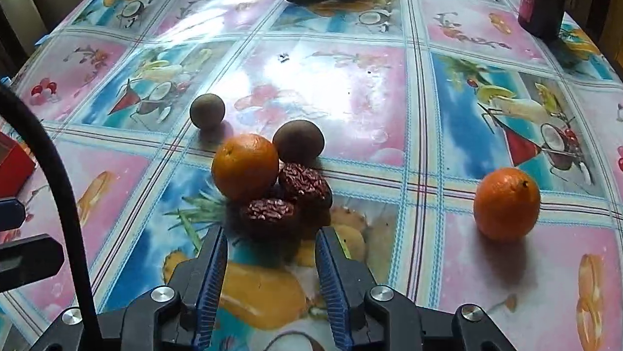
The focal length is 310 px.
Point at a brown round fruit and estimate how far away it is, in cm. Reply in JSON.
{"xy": [207, 109], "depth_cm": 18.4}
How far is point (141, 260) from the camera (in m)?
0.145
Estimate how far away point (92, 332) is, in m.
0.058
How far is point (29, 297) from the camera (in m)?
0.136
